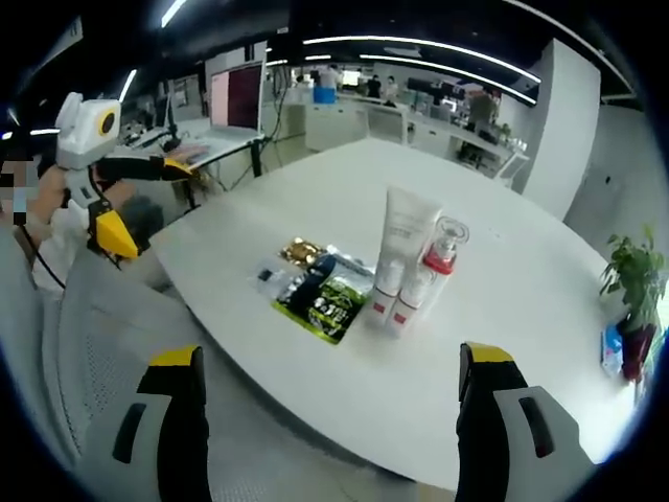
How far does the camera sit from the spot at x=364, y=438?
184 millimeters
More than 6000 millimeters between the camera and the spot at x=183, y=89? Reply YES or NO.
NO
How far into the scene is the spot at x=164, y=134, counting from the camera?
935 millimeters
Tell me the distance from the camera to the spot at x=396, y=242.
238 millimeters
